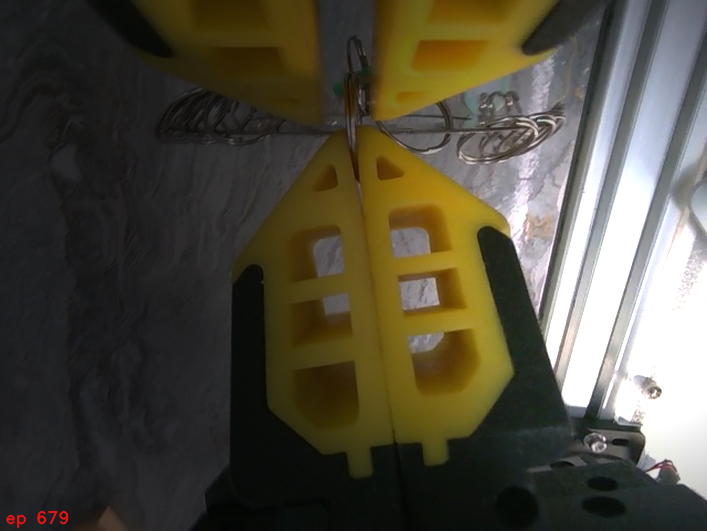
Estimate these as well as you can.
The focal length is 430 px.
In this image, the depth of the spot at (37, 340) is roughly 30.5 centimetres.
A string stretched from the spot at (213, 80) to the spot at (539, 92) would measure 20.4 centimetres.
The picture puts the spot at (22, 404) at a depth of 32.8 centimetres.
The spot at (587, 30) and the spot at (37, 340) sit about 39.3 centimetres from each other.
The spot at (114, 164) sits 25.4 centimetres from the camera.
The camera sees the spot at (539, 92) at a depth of 22.4 centimetres.
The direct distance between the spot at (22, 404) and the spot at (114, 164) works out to 21.4 centimetres.
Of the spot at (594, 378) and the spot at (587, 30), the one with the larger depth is the spot at (594, 378).
